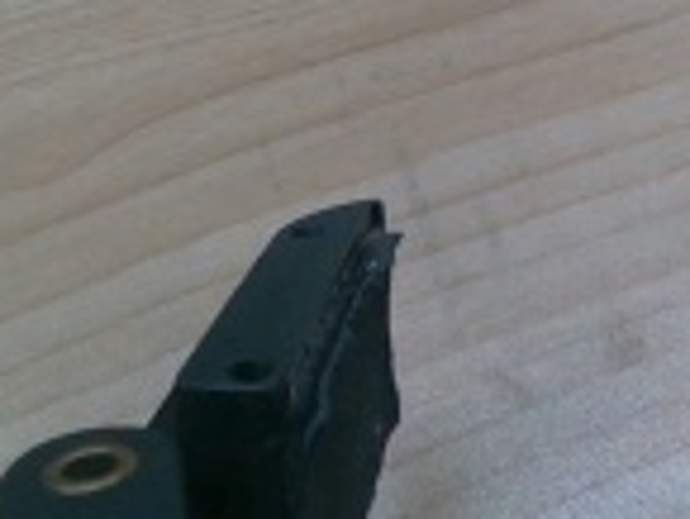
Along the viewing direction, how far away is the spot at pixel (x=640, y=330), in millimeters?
136 millimeters
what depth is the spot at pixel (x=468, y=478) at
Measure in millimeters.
132 millimeters
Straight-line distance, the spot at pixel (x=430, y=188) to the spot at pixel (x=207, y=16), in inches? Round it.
2 inches
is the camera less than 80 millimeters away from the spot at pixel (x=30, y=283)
no
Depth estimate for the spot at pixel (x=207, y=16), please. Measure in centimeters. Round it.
17 centimeters
